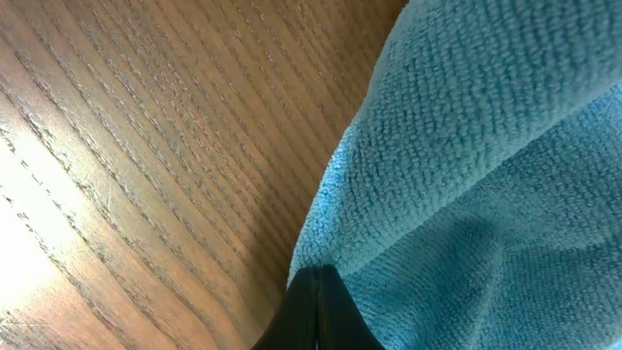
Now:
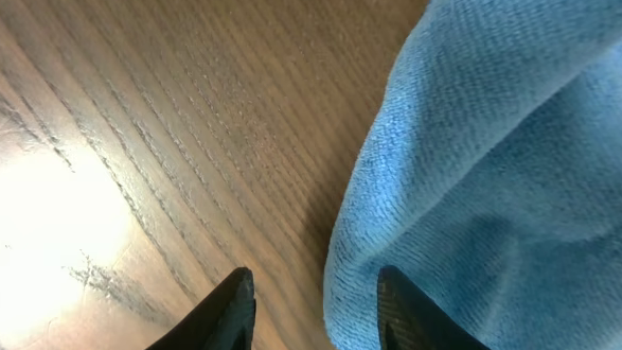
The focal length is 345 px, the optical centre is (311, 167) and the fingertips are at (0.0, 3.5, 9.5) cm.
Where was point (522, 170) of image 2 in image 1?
[513, 170]
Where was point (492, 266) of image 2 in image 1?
[476, 277]
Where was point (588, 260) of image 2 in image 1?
[581, 271]
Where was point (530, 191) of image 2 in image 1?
[520, 194]
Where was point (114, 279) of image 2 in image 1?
[8, 320]
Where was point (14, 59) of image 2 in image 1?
out of view
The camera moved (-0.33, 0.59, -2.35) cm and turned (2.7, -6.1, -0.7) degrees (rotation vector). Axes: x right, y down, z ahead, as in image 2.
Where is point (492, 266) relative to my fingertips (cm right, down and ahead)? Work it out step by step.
Same point in image 1: (476, 277)
Lens distortion: small
With the camera's turn undone = (476, 277) rotated by (-2.7, 6.1, 0.7) degrees = (526, 305)
Disparity in y = 305 − 266 = 39 px
Pixels from centre = 305 − 167 = 138 px
Depth = (focal length × move down − pixels from centre × move ahead) ÷ disparity = (345 × 0.59 − 138 × (-2.35)) ÷ 39 = (203.55 − (-324.3)) ÷ 39 = 527.85 ÷ 39 = 13.5 cm
Right of the camera = (x − centre x) × depth ÷ focal length = (492 − 311) × 13.5 ÷ 345 = 7.1 cm
Down from the camera = (y − centre y) × depth ÷ focal length = (266 − 167) × 13.5 ÷ 345 = 3.9 cm
From the fingertips = (right, down, depth) − fingertips = (7.1, 3.9, 13.5) − (0.0, 3.5, 9.5) = (7.1, 0.4, 4.0) cm
Would the fingertips close on that exact spot? no
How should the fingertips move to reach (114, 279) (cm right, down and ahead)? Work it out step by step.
Same point in image 1: (8, 320)
Lens distortion: small
With the camera's turn undone = (8, 320) rotated by (-2.7, 6.1, 0.7) degrees = (61, 323)
Disparity in x = 61 − 114 = -53 px
Pixels from centre = 61 − 311 = -250 px
Depth = (focal length × move right − pixels from centre × move ahead) ÷ disparity = (345 × (-0.33) − (-250) × (-2.35)) ÷ (-53) = (-113.85 − 587.5) ÷ (-53) = -701.35 ÷ (-53) = 13.2 cm
Right of the camera = (x − centre x) × depth ÷ focal length = (114 − 311) × 13.2 ÷ 345 = -7.5 cm
Down from the camera = (y − centre y) × depth ÷ focal length = (279 − 167) × 13.2 ÷ 345 = 4.3 cm
From the fingertips = (right, down, depth) − fingertips = (-7.5, 4.3, 13.2) − (0.0, 3.5, 9.5) = (-7.5, 0.8, 3.7) cm
Would the fingertips close on that exact spot? no
